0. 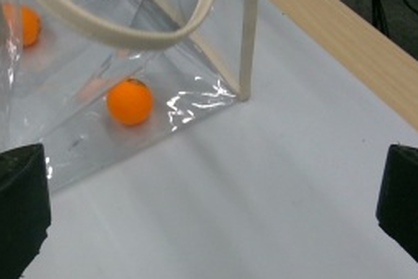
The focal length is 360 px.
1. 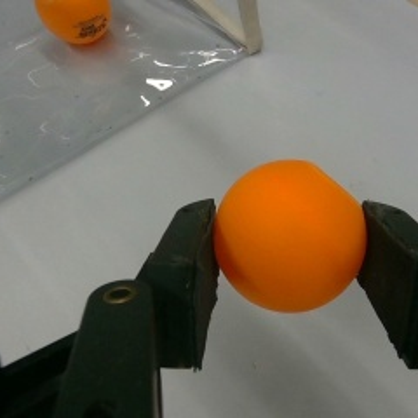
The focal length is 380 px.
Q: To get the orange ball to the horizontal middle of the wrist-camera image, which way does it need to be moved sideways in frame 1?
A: left
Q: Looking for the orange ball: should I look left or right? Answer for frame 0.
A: left
